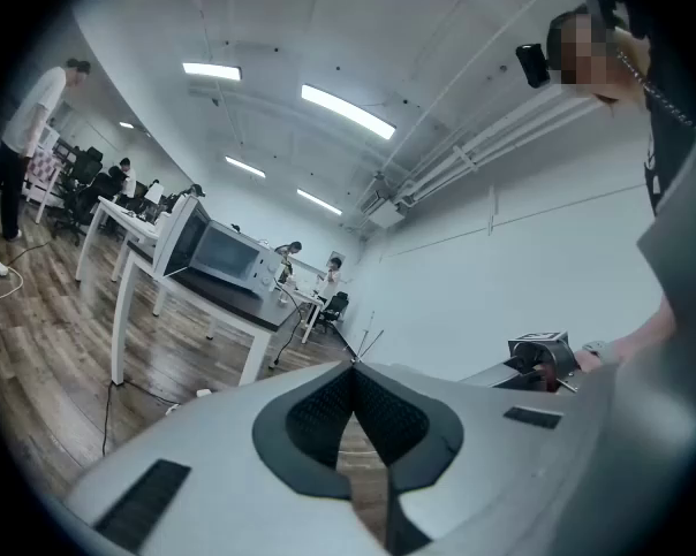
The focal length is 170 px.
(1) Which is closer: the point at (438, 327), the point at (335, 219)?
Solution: Should be the point at (438, 327).
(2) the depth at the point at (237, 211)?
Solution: Depth: 427 cm.
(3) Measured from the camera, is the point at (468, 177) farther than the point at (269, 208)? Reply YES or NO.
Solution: NO
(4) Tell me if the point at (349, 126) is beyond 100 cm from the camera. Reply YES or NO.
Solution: YES
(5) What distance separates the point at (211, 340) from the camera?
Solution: I'd say 146 cm.
